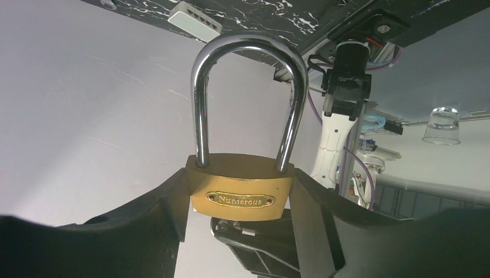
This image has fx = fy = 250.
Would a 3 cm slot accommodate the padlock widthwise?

no

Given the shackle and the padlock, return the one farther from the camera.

the padlock

